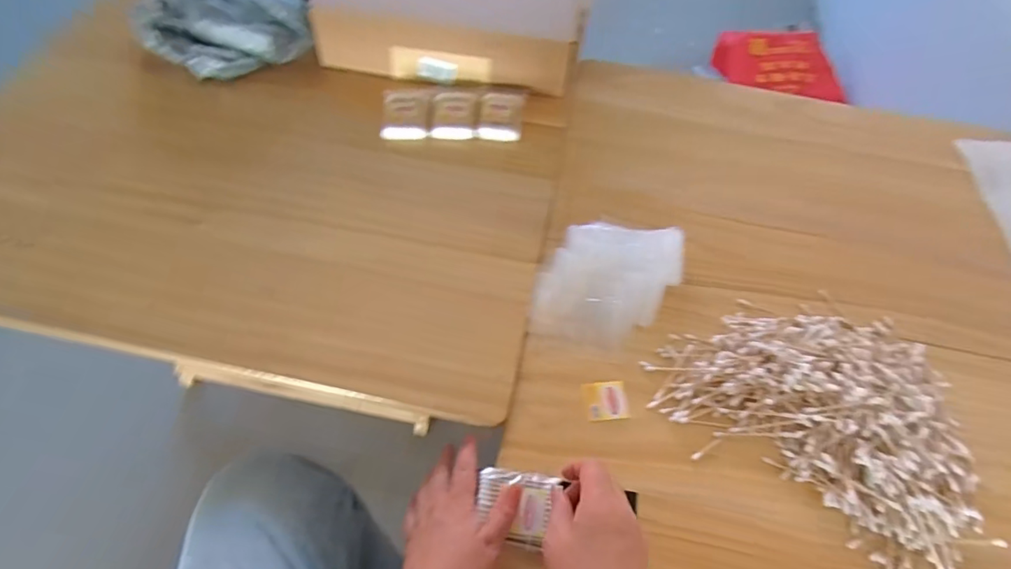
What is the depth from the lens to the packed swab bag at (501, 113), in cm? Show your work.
Opposite edges: (500, 91), (500, 142)
Physical size across the view: about 6.9 cm
Size in pixels = 142 - 91 = 51 px
Focal length: about 520 px
Depth = focal length * physical size / size in pixels = 520 * 6.9 / 51 = 70.4 cm
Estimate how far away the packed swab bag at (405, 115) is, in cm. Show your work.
Opposite edges: (382, 115), (429, 115)
Physical size across the view: about 6.2 cm
Size in pixels = 429 - 382 = 47 px
Depth = focal length * physical size / size in pixels = 520 * 6.2 / 47 = 68.6 cm
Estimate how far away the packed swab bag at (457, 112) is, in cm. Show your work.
Opposite edges: (454, 91), (454, 140)
Physical size across the view: about 6.8 cm
Size in pixels = 140 - 91 = 49 px
Depth = focal length * physical size / size in pixels = 520 * 6.8 / 49 = 72.2 cm
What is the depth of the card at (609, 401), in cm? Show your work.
Opposite edges: (585, 400), (627, 400)
Physical size across the view: about 4.4 cm
Size in pixels = 627 - 585 = 42 px
Depth = focal length * physical size / size in pixels = 520 * 4.4 / 42 = 54.5 cm
